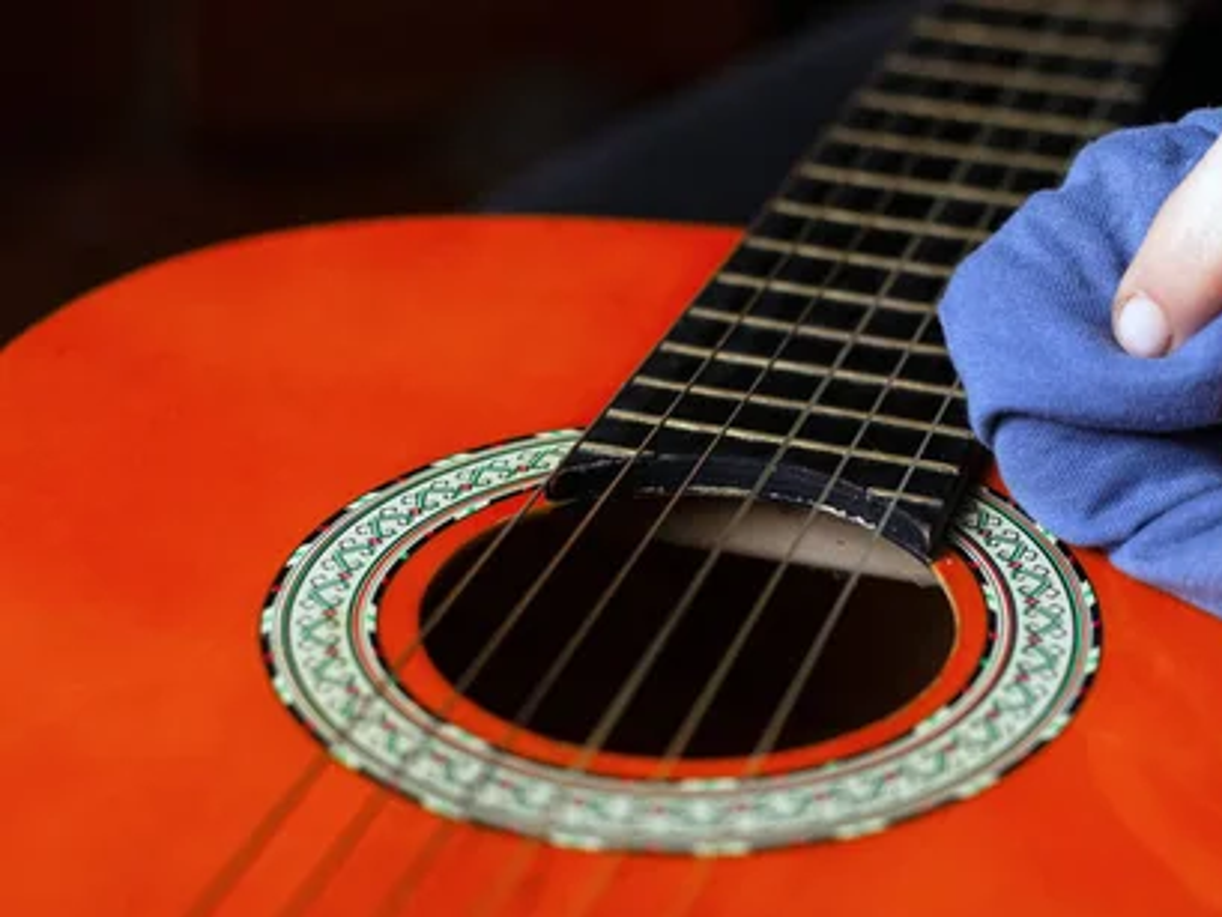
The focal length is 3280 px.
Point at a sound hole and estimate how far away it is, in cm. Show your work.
Position in the image: (691, 646)
Endpoints: (428, 622), (954, 628)
Span in the image = √((954 - 428)² + (628 - 622)²) = 526 px
Actual span ≈ 8.6 cm
Distance from the camera = focal length · actual span / span in the image = 3280 · 8.6 / 526 = 53.6 cm
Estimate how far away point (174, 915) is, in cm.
43.2
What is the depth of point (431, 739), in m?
0.465
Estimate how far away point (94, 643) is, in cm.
48.3
